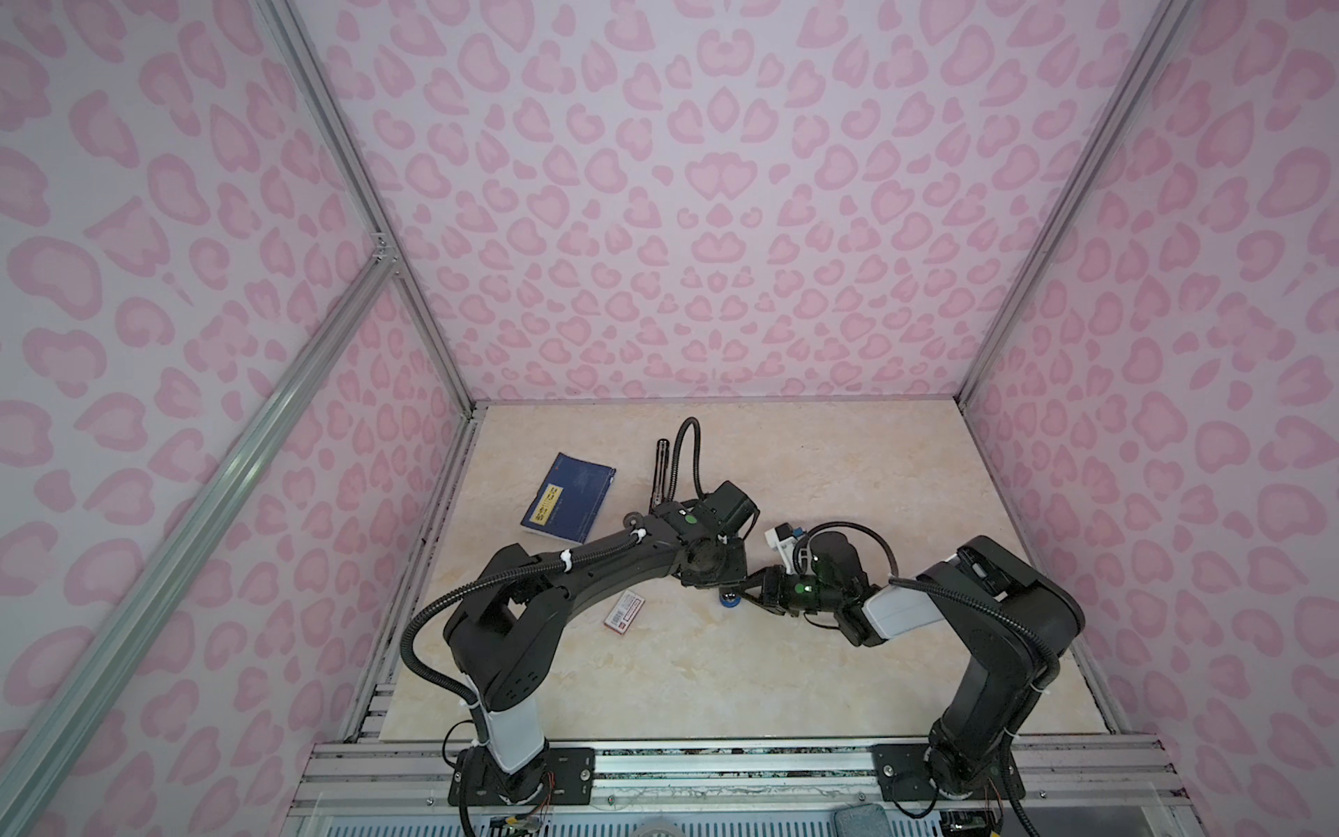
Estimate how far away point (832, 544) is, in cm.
77.2
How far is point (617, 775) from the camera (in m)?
0.759
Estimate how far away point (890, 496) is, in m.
1.068
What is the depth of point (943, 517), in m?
1.040
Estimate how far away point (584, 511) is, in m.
1.027
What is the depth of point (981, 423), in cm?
122.6
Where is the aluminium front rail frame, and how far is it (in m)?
(1107, 782), 0.745 m
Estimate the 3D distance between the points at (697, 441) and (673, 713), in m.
0.425
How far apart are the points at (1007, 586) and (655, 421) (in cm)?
78.7
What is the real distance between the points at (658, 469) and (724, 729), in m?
0.487
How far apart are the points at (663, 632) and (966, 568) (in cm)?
50.2
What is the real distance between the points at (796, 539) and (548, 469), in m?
0.524
